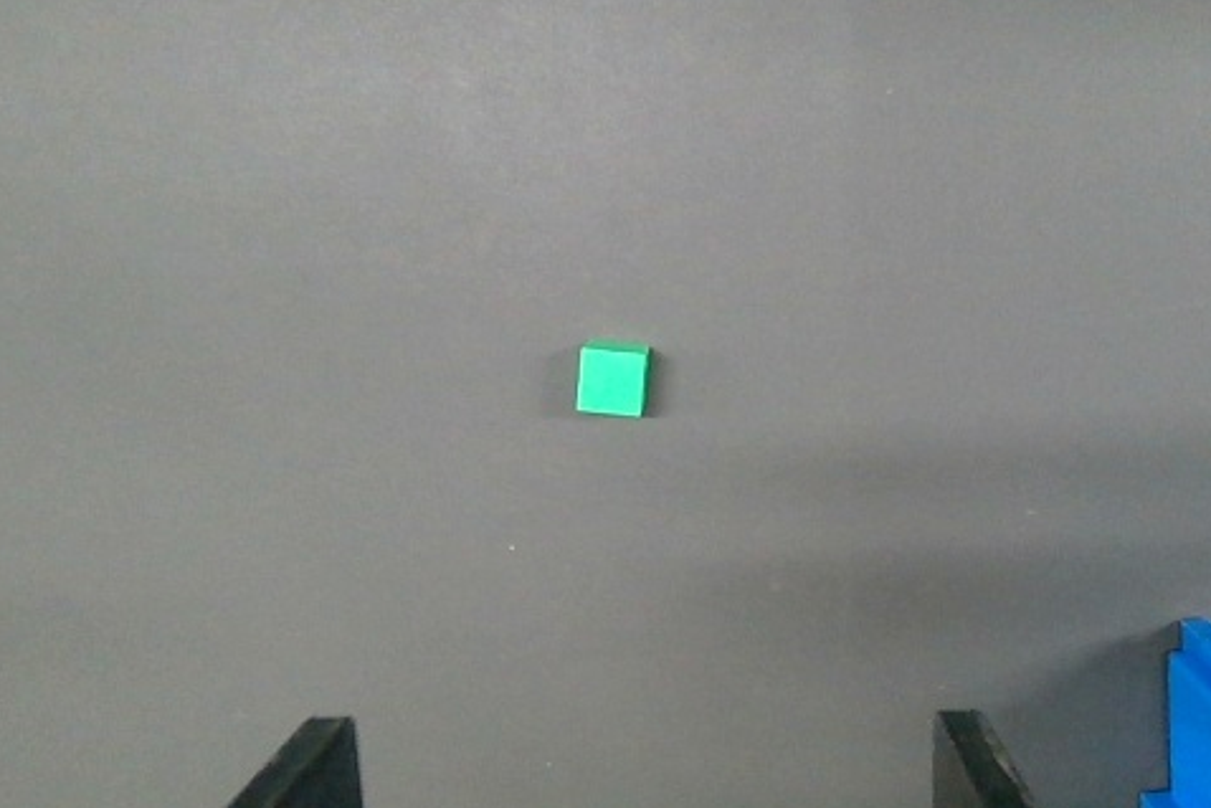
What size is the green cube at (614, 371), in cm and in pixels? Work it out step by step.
Physical size ≈ 3.9 cm
Endpoints: (610, 413), (617, 342)
Size in the image = √((617 − 610)² + (413 − 342)²) = 71 px
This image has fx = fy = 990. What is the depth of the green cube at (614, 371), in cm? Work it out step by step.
Distance from the camera = focal length × physical size / size in the image = 990 × 3.9 / 71 = 54.4 cm
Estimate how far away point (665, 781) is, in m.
0.618
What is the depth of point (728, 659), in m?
0.601
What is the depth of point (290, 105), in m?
0.535
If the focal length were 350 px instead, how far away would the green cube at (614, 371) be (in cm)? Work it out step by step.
Distance from the camera = focal length × physical size / size in the image = 350 × 3.9 / 71 = 19.2 cm
